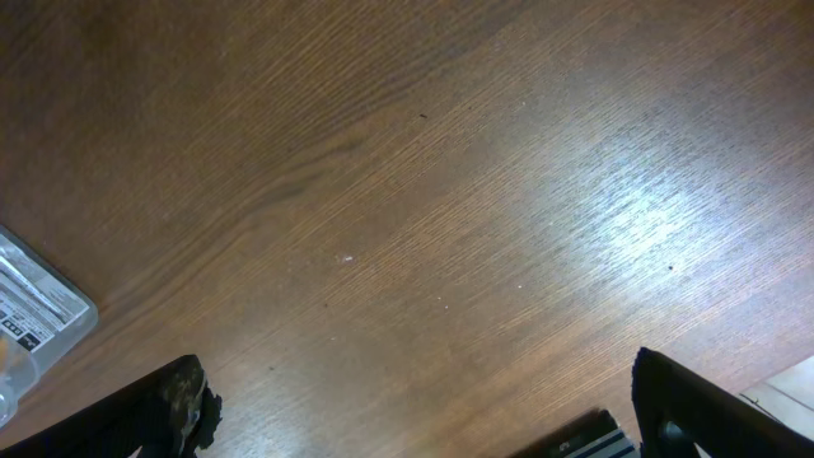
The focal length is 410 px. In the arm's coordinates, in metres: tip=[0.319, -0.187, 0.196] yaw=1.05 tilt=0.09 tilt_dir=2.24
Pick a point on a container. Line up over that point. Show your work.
Container: pixel (48, 316)
Where the gripper would land: (394, 179)
Gap right in the picture ~ -0.237 m
Gap up in the picture ~ -0.085 m
Picture right, in the arm's axes = (cos(yaw), sin(yaw)) = (cos(1.05), sin(1.05)) = (0.498, 0.867)
Picture up, in the arm's axes = (-sin(yaw), cos(yaw)) = (-0.867, 0.498)
Move = gap right * picture right + gap up * picture up = -0.237 * (0.498, 0.867) + (-0.085) * (-0.867, 0.498) = (-0.044, -0.248) m
Goal = tip + move = (0.319, -0.187) + (-0.044, -0.248) = (0.275, -0.435) m
Distance to move = sqrt((-0.044)**2 + (-0.248)**2) = 0.252 m
Lined up before moving (within 0.02 m)? 0.252 >= 0.02, so no
